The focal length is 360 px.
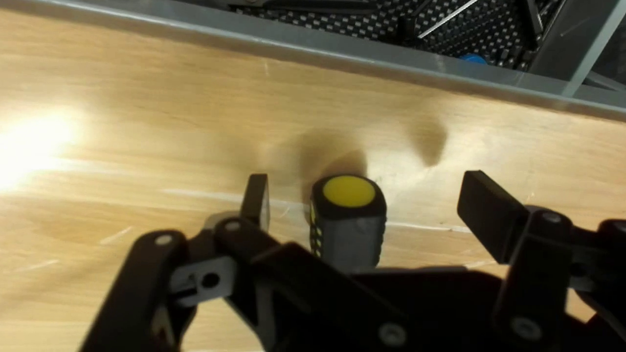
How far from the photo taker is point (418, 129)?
0.153m

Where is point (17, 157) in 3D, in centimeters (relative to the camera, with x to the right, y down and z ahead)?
(-11.6, -0.6, 13.9)

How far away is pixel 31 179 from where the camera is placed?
0.145 metres

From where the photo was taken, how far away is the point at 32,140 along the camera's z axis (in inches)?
5.36

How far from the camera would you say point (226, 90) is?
134 millimetres

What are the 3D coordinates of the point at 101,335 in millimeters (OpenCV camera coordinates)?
(-46, 35, 76)

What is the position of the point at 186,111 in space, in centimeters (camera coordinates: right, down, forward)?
(-5.0, -2.3, 13.7)

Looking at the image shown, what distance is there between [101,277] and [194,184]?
76 mm

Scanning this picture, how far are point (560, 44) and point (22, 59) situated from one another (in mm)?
301

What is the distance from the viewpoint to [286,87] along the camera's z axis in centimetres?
13.7

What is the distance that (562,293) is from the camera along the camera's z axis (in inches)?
3.17

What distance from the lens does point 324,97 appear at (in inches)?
5.53

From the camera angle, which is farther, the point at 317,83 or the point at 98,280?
the point at 98,280

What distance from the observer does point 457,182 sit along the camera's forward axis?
171 millimetres

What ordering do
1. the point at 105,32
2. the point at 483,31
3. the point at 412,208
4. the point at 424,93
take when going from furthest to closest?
the point at 483,31, the point at 412,208, the point at 424,93, the point at 105,32

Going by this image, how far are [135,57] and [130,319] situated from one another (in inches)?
3.46

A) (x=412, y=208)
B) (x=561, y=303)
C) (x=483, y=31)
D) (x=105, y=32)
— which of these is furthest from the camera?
(x=483, y=31)

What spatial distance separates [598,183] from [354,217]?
0.440ft

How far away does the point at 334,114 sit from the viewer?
0.145m

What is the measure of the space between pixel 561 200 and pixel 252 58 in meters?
0.170

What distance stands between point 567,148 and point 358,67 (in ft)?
0.356

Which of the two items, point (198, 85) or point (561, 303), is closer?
point (561, 303)

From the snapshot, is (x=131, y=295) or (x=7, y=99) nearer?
(x=131, y=295)
